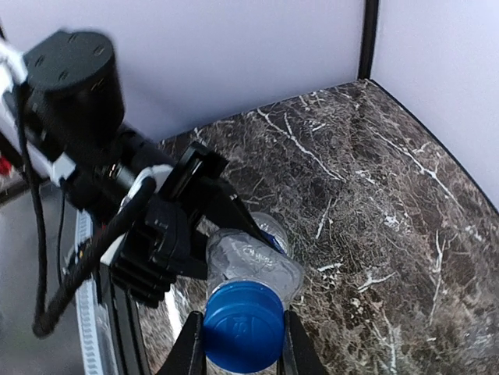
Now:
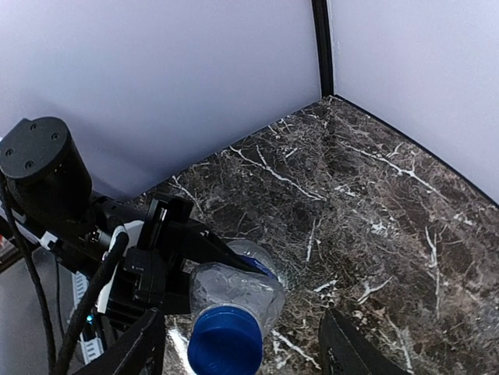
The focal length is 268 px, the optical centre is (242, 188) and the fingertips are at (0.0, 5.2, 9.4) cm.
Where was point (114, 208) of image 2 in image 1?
[142, 146]
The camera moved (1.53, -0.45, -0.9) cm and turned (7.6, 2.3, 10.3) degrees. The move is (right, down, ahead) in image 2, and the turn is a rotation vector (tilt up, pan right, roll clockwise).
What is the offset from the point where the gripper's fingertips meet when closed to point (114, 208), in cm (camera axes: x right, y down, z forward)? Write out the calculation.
Match in image 1: (142, 146)
Lens distortion: too large to triangulate
Depth by eye ≈ 20.3 cm
Right of the camera ≈ -10.5 cm
Down from the camera ≈ 1.7 cm
Offset = (right, down, depth) − fingertips = (-10.5, 1.7, 20.3) − (0.0, 5.2, 9.4) = (-10.5, -3.5, 10.9) cm
If I closed now, would that point be between the fingertips? no
